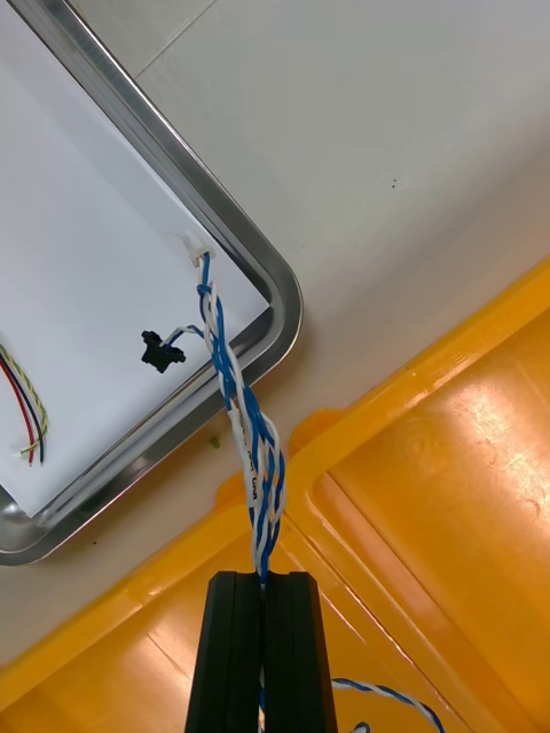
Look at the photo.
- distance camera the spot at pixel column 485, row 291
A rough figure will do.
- It's 0.27 meters away.
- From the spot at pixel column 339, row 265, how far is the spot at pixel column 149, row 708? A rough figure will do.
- roughly 0.34 meters
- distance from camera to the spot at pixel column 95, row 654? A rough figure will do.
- It's roughly 0.32 meters from the lens.
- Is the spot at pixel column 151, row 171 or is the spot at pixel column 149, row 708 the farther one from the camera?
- It's the spot at pixel column 149, row 708.
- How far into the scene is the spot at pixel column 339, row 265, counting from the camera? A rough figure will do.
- I'd say 0.27 meters.
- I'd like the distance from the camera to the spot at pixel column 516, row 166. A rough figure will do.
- I'd estimate 0.26 meters.
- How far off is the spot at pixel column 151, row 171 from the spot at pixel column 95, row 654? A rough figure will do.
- It's about 0.33 meters.
